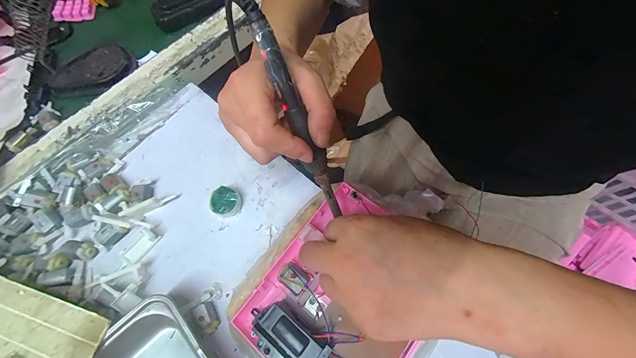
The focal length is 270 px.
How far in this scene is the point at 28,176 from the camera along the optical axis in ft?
1.049

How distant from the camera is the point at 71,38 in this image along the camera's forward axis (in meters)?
0.425

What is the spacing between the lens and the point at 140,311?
241 mm

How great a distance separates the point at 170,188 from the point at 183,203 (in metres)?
0.028

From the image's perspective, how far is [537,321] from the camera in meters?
0.136

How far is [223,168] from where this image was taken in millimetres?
332

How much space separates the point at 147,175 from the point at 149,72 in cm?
15.1

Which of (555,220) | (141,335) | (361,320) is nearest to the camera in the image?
(361,320)

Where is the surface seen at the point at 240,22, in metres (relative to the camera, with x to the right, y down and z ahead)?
(-0.121, -0.243, 0.416)

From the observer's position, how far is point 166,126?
0.360 meters

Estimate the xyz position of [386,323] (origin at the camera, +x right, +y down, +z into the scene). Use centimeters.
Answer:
(4.0, 8.5, 15.7)

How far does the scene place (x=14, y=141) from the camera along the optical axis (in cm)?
33.3

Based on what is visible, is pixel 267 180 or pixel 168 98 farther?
pixel 168 98

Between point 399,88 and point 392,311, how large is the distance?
1.167 feet

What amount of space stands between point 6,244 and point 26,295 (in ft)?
0.297

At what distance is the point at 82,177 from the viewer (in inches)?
12.73

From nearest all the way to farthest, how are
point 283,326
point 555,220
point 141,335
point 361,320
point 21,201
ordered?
point 361,320 < point 283,326 < point 141,335 < point 21,201 < point 555,220

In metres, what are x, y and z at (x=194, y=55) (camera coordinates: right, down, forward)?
(-0.180, -0.179, 0.391)

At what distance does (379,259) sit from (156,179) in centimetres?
29.3

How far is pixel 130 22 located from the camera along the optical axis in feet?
1.443

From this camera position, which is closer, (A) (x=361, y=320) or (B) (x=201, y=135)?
(A) (x=361, y=320)

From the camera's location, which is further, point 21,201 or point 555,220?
point 555,220

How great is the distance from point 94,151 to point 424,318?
404 millimetres
